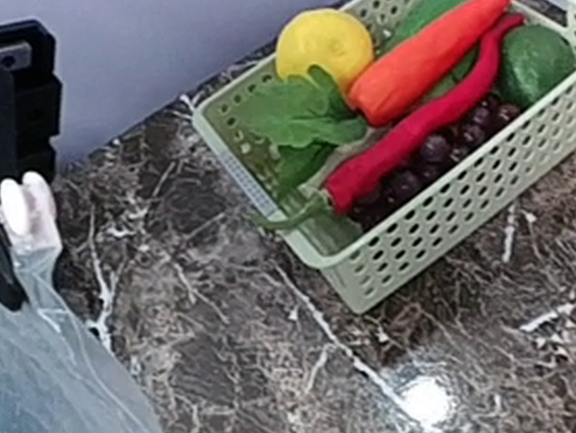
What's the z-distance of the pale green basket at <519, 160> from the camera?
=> 483 millimetres.
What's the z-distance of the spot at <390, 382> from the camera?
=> 462 millimetres.
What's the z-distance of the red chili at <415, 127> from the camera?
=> 479 millimetres.
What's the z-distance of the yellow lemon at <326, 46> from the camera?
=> 514 millimetres.
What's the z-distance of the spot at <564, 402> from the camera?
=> 414 millimetres.
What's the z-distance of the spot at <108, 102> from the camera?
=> 745 millimetres.
